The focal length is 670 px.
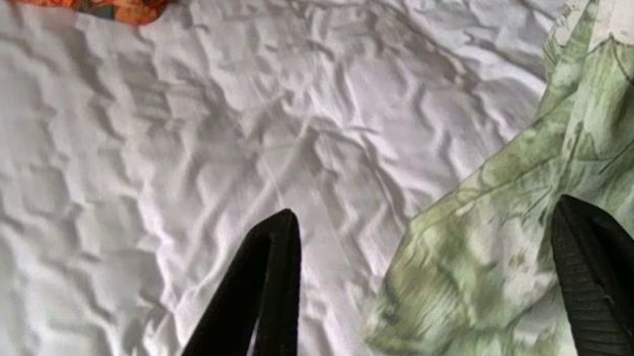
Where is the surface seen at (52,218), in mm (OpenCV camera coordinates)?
(-265, 42, 683)

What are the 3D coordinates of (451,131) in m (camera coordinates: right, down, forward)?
(0.141, -0.047, 0.700)

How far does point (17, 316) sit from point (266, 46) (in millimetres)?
393

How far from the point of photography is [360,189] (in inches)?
26.49

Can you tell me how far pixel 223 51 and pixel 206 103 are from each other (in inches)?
2.99

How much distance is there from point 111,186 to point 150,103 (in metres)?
0.112

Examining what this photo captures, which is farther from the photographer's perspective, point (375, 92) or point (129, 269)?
point (375, 92)

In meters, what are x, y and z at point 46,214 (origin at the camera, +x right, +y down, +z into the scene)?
(-0.272, 0.040, 0.685)

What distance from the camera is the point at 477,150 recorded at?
68.7 centimetres

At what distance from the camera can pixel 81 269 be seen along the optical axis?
2.124 feet

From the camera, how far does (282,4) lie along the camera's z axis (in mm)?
829

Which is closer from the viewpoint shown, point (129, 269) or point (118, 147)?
point (129, 269)

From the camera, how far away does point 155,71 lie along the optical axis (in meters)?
0.789

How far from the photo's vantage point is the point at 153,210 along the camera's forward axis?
0.679m

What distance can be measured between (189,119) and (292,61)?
0.135 metres

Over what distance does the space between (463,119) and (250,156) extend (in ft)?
0.746

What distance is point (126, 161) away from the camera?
0.716 meters

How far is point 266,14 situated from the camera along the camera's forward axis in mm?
822

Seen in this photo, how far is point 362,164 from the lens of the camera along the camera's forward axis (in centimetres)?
69.1

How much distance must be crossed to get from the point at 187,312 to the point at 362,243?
17.7 centimetres
